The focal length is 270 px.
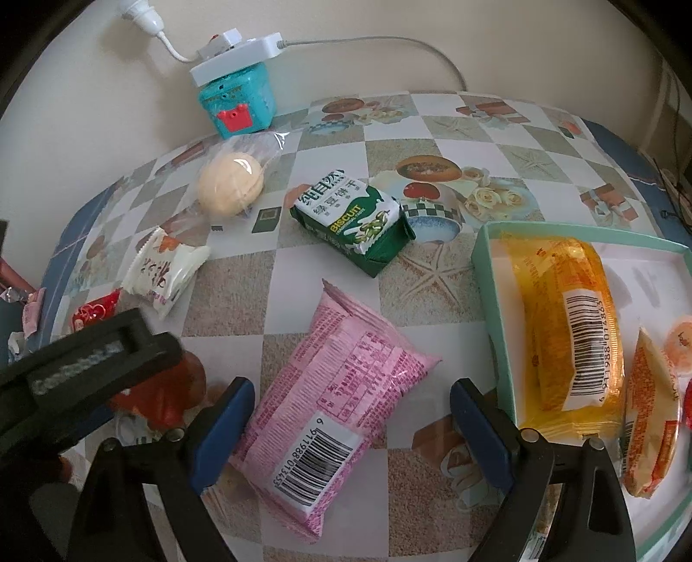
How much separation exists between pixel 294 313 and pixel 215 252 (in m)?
0.090

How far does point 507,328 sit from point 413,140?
191 mm

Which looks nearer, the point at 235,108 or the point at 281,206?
the point at 281,206

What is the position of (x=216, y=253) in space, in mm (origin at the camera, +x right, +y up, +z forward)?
(-102, 39, 181)

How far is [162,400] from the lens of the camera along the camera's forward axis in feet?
0.369

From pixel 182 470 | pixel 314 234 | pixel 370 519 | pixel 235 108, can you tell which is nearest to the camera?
pixel 182 470

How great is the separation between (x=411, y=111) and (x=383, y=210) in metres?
0.207

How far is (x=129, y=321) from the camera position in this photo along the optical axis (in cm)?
6.7

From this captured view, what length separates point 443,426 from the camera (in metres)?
0.112

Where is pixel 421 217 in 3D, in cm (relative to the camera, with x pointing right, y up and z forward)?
(4.8, 5.9, 16.8)

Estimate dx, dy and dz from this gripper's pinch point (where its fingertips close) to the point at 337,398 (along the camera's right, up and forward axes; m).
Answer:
(-0.006, 0.002, -0.036)

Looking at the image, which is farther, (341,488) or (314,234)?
(314,234)

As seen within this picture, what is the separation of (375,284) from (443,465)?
103 millimetres

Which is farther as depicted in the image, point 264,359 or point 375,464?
point 264,359

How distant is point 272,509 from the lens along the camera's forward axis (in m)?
0.084

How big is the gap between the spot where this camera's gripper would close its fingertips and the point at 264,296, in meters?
0.073

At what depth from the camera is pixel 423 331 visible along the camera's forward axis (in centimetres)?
13.5

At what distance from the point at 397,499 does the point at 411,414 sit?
0.043 m

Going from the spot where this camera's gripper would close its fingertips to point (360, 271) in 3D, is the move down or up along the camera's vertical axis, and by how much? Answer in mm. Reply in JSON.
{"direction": "up", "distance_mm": 56}

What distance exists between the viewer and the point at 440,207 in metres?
0.170

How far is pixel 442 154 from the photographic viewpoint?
0.649 feet

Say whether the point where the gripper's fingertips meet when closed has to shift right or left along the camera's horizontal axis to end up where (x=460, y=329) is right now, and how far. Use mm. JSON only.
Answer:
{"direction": "right", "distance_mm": 57}

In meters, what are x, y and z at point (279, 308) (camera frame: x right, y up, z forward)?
(-0.042, -0.002, 0.152)

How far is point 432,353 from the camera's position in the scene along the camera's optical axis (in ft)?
0.422

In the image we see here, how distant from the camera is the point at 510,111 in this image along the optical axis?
23.1 centimetres

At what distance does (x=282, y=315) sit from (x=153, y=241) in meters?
0.149

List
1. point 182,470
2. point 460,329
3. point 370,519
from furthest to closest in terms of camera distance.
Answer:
point 460,329 > point 370,519 > point 182,470
